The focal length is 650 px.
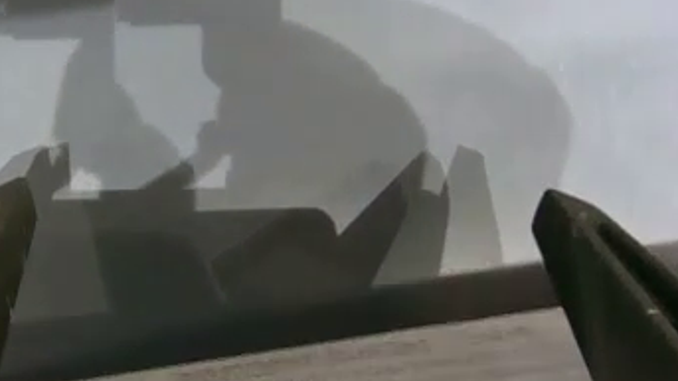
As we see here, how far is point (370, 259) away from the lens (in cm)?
16.0

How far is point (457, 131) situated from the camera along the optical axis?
0.165 meters

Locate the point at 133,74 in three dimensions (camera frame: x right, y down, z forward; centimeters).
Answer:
(-4.9, -2.7, 14.8)

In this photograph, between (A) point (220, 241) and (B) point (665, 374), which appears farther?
(A) point (220, 241)

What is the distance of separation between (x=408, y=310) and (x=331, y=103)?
5.4 centimetres

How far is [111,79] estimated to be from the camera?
14.7 centimetres

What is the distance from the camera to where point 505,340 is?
0.465ft

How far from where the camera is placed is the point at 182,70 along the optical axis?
151 millimetres

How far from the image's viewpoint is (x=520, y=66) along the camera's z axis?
171 millimetres

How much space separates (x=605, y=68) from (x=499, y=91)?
0.095 feet

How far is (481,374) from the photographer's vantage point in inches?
4.96

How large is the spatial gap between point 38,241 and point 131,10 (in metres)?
0.059

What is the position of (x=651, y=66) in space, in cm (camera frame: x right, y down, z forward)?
(7.7, -3.1, 17.9)

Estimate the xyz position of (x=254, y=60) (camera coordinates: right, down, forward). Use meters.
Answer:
(-0.021, -0.031, 0.155)

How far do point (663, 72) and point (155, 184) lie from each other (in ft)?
0.430

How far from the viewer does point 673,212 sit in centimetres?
17.6

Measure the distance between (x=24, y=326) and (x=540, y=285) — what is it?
127mm

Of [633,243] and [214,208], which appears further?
[214,208]

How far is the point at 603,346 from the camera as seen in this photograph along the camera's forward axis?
10.5 centimetres

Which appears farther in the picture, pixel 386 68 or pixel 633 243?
pixel 386 68

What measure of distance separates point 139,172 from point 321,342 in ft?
0.197
